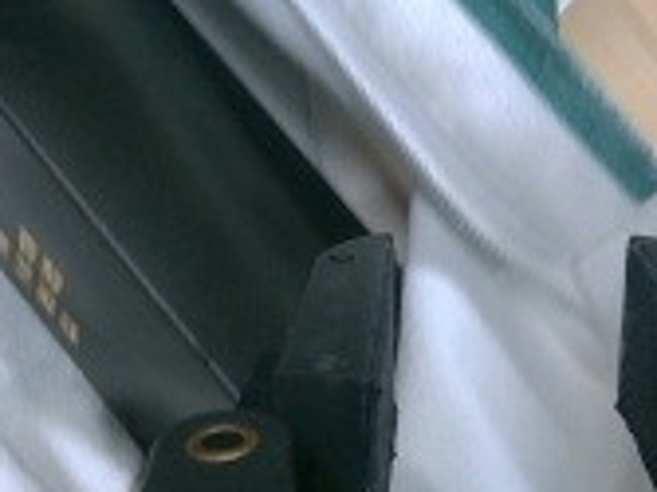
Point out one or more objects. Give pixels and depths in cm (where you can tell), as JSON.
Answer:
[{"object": "bag", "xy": [497, 352]}, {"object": "black box", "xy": [17, 175], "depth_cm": 17.8}]

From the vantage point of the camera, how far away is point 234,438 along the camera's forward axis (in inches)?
2.83

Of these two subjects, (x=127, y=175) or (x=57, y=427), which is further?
(x=57, y=427)

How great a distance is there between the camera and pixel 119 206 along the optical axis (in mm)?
168

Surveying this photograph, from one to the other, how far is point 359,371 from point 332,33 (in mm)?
112

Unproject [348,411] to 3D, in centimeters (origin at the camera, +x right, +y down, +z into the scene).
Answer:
(0.2, 1.4, 7.4)

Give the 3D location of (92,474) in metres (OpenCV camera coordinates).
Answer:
(-0.052, 0.051, 0.197)

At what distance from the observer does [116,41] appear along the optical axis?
18.4 centimetres

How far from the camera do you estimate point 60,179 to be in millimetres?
168

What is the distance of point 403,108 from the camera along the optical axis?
6.56 inches

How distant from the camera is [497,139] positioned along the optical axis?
0.16 metres

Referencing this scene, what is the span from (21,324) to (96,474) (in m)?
0.04

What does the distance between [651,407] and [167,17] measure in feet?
0.46

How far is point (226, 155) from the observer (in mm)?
179

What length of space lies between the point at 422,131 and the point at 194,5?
0.07m

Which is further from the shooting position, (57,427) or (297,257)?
(57,427)

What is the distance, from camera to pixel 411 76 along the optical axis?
0.17 meters

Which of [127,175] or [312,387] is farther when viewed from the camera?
[127,175]
